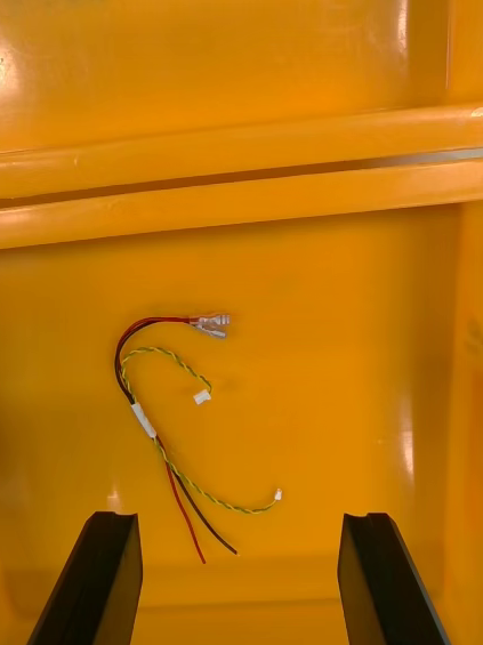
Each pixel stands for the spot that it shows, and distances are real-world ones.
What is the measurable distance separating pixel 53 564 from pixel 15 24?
32.4 centimetres

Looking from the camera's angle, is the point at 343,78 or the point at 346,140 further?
the point at 343,78

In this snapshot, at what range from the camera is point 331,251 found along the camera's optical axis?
0.764 feet

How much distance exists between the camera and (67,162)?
16.1 centimetres

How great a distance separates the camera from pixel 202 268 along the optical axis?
0.238 metres

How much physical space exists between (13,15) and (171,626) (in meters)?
0.373

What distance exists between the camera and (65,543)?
0.305m

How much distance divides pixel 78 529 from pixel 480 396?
0.260 m

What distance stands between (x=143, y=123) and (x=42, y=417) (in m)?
0.178

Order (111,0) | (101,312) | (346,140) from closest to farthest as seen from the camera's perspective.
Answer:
(346,140), (111,0), (101,312)

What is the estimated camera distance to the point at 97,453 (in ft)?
0.917

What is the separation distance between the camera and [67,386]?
0.865ft

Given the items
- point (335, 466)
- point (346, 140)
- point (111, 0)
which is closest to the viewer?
point (346, 140)

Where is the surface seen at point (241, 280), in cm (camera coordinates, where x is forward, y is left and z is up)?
(23.9, 0.0, 2.3)

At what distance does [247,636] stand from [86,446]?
0.555ft

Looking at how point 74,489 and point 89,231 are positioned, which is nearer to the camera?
point 89,231

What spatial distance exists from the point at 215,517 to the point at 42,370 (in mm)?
143

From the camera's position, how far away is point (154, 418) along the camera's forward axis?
27.0cm

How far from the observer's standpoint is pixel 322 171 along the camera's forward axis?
159 mm

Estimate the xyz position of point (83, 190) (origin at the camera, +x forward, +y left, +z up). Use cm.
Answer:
(16.4, 5.8, 4.9)

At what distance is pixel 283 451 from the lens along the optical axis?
0.904 feet

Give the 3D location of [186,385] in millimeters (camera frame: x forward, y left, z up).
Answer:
(262, 32, -36)

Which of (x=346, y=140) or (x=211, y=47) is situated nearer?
(x=346, y=140)
